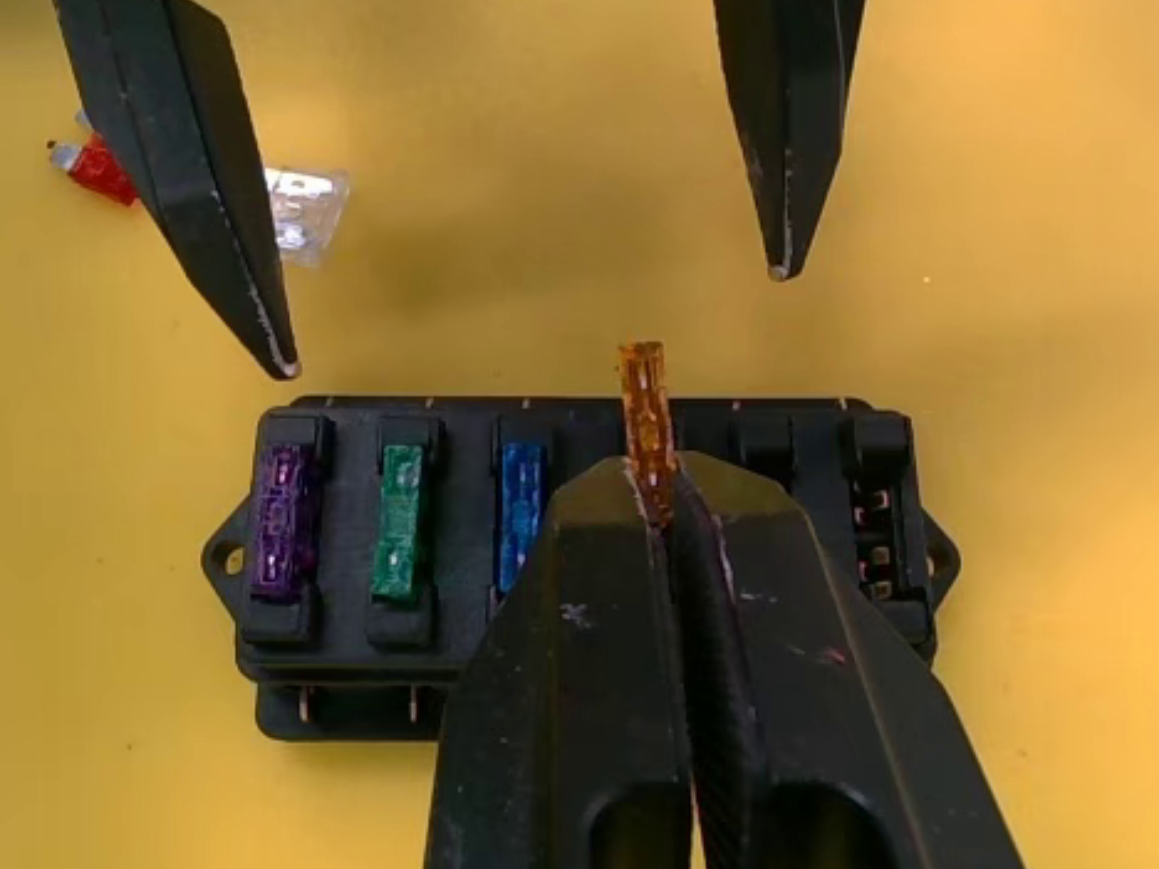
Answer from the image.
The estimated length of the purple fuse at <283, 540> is 2.2 centimetres.
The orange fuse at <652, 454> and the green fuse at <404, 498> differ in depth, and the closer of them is the orange fuse.
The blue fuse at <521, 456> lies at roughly 13.9 centimetres from the camera.
